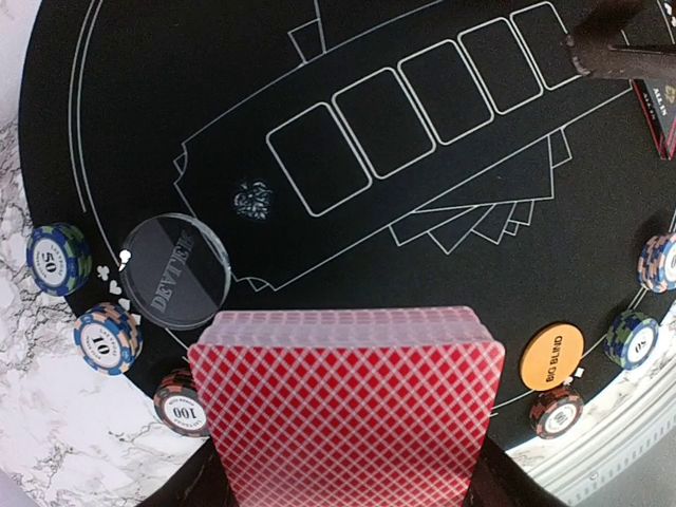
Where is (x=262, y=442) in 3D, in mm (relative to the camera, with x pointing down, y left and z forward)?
(40, 18, 71)

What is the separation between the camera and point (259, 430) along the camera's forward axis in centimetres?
7.0

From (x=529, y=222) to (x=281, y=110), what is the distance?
0.139 metres

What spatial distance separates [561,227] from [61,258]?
274 mm

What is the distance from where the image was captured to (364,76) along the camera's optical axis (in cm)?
15.0

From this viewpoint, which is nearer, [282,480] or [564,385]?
[282,480]

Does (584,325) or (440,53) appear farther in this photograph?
(584,325)

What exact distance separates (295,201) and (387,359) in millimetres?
116

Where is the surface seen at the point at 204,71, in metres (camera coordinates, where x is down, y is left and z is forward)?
(-0.090, 0.067, 0.145)

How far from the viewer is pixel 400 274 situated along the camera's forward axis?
17.8 cm

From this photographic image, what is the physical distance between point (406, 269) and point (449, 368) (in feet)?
0.377

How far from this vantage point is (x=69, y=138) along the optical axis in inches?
5.79

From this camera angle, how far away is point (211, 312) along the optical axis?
0.556ft

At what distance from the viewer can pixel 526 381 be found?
7.85 inches

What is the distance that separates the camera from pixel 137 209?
16.1 centimetres

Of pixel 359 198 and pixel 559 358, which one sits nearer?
pixel 359 198

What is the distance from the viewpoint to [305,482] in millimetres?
74

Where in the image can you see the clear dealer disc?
(174, 270)
